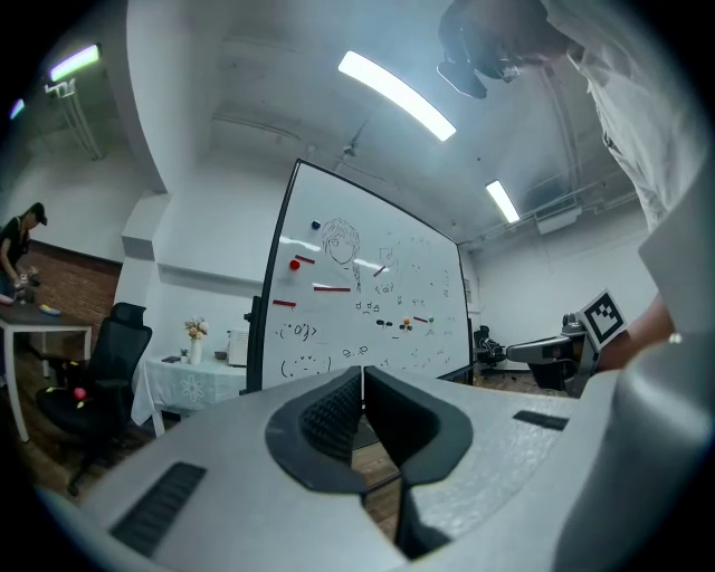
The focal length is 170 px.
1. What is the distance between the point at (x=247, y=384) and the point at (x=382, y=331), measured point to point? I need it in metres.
0.476 m.
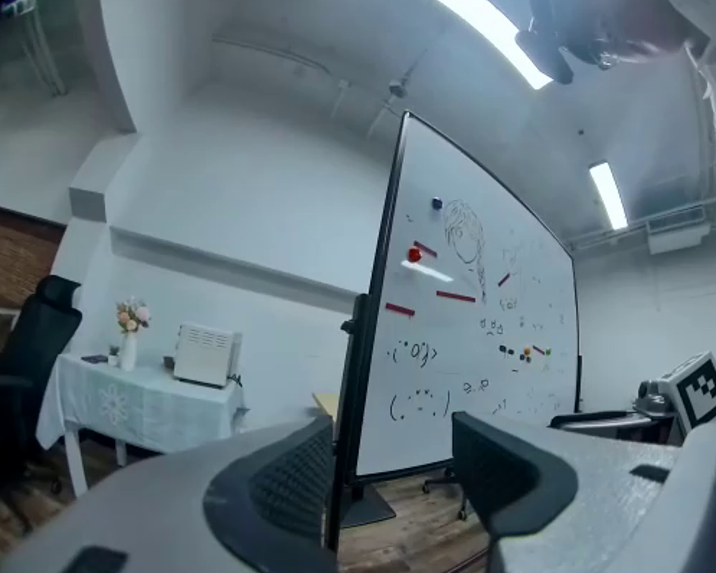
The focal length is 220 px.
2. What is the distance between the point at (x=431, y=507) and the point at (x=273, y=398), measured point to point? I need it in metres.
1.581 m.
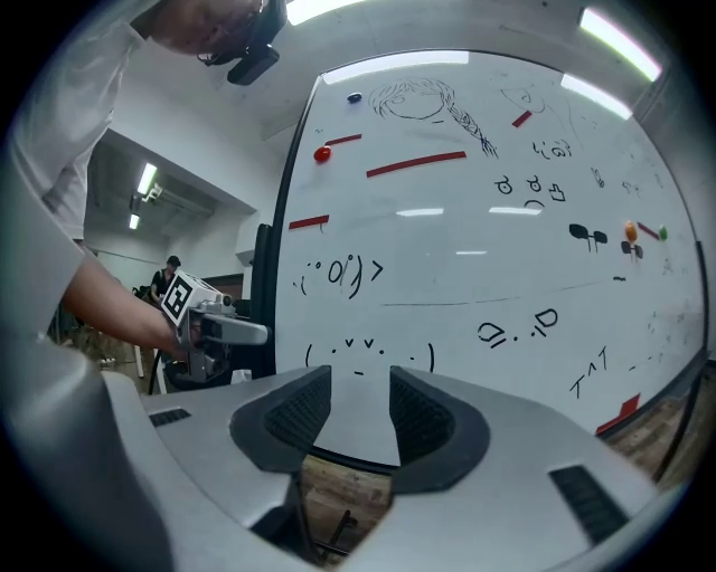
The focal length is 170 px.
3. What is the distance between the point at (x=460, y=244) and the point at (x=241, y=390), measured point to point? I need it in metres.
0.201 m.
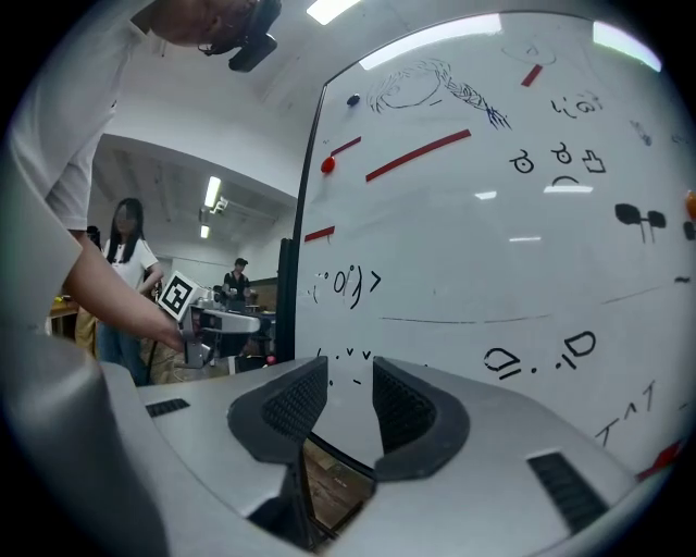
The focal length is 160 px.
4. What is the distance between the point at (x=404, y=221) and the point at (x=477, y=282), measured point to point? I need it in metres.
0.087 m.
